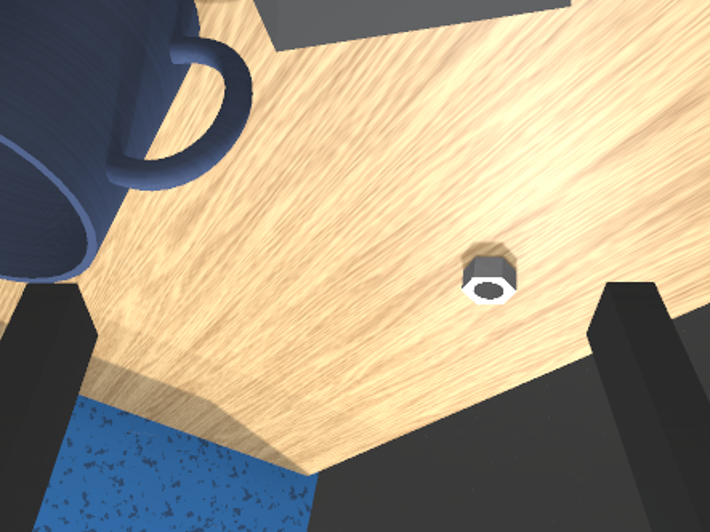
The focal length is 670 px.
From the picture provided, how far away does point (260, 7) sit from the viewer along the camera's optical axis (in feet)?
0.691

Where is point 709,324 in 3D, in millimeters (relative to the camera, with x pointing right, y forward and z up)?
(935, 1754, -154)

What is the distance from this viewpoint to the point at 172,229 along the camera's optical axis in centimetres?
39.3

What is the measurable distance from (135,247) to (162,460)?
0.315m

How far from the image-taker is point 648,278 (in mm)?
354

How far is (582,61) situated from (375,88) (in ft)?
0.274

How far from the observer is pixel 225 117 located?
0.725 feet

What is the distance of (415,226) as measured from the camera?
35.3 cm

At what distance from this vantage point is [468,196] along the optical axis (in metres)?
0.327

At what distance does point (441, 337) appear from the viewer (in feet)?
1.444

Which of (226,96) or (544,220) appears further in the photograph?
(544,220)

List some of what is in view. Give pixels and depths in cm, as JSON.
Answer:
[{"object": "mug", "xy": [37, 80], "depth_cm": 19.3}, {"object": "nut", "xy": [489, 273], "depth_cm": 35.6}]

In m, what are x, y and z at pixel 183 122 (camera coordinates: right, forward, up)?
(-0.082, 0.319, 0.069)

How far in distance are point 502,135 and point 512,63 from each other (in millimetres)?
38

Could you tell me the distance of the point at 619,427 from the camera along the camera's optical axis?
11.7 centimetres

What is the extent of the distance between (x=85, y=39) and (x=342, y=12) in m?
0.081
